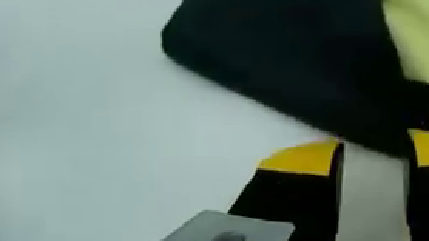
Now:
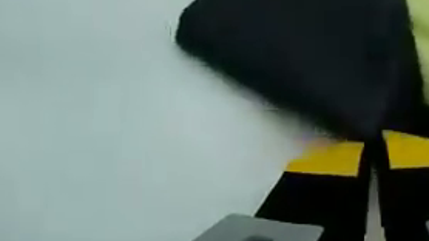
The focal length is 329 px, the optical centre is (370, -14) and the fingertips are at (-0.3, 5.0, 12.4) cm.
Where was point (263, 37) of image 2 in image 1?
[238, 39]
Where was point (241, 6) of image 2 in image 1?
[215, 11]
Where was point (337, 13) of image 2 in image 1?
[304, 0]
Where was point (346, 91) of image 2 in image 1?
[321, 80]
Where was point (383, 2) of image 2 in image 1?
out of view
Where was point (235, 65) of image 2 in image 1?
[220, 72]
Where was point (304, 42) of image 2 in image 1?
[277, 37]
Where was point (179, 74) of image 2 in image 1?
[172, 89]
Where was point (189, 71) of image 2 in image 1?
[181, 85]
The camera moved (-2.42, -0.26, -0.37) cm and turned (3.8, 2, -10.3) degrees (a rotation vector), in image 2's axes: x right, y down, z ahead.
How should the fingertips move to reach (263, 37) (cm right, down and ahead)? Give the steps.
Same point in image 1: (238, 39)
Lens distortion: too large to triangulate
Depth: about 14.9 cm
Right of the camera: about -5.1 cm
Down from the camera: about 2.4 cm
From the fingertips = (right, down, depth) - fingertips = (-5.1, 2.4, 14.9) - (-0.3, 5.0, 12.4) = (-4.8, -2.6, 2.5) cm
Would closing now pinch that exact spot? no
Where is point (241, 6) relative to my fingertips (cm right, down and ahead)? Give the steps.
Same point in image 1: (215, 11)
Lens distortion: too large to triangulate
Depth: about 15.6 cm
Right of the camera: about -6.5 cm
Down from the camera: about 1.0 cm
From the fingertips = (right, down, depth) - fingertips = (-6.5, 1.0, 15.6) - (-0.3, 5.0, 12.4) = (-6.2, -4.0, 3.2) cm
Would closing now pinch that exact spot? no
